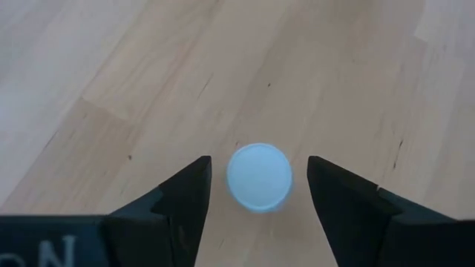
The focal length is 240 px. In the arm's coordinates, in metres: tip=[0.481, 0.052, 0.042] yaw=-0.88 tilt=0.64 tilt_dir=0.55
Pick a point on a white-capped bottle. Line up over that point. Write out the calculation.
White-capped bottle: pixel (258, 176)
Spot straight below the gripper: (261, 173)
Gap right in the picture ≈ -0.004 m
Gap up in the picture ≈ -0.003 m
Picture right, in the arm's axes = (cos(yaw), sin(yaw)) = (cos(-0.88), sin(-0.88)) = (0.637, -0.771)
Picture up, in the arm's axes = (-sin(yaw), cos(yaw)) = (0.771, 0.637)
Move = gap right × picture right + gap up × picture up = -0.004 × (0.637, -0.771) + (-0.003) × (0.771, 0.637) = (-0.005, 0.001) m
New position = tip + move = (0.481, 0.052) + (-0.005, 0.001) = (0.476, 0.053) m
Distance to move = √((-0.005)² + 0.001²) = 0.005 m
Already lined up (within 0.02 m)? 0.005 < 0.02, so yes
